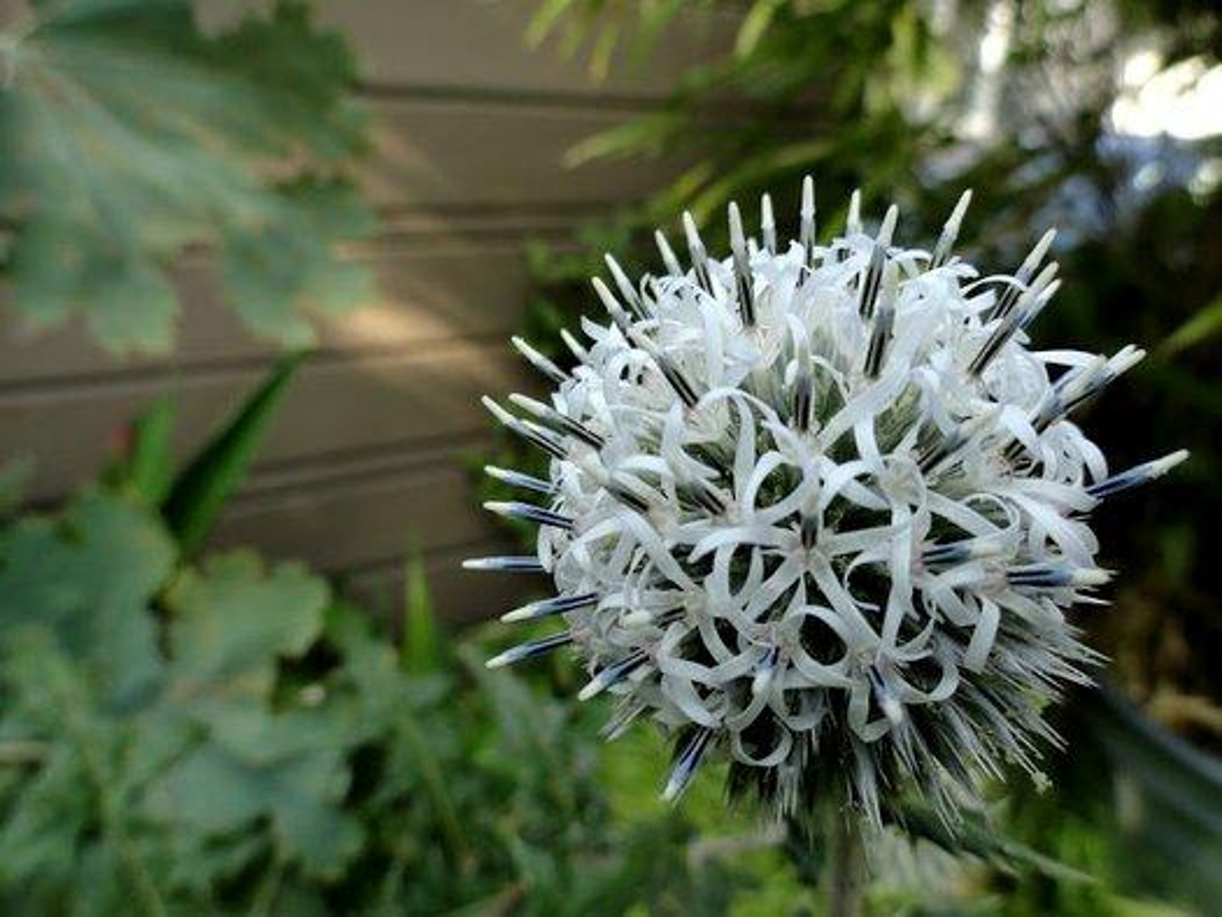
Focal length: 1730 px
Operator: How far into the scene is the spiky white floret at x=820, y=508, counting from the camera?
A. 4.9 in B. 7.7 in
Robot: A
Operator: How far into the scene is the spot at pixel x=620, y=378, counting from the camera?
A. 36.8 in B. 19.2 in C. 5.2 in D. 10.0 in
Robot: C
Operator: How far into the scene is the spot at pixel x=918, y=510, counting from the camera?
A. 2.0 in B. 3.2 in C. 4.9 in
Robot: C
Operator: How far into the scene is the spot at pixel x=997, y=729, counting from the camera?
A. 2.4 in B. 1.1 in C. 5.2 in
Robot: C
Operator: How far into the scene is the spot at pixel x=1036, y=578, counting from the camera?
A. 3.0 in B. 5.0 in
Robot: B
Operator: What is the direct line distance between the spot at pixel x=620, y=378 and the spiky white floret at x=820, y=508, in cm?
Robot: 1.9 cm
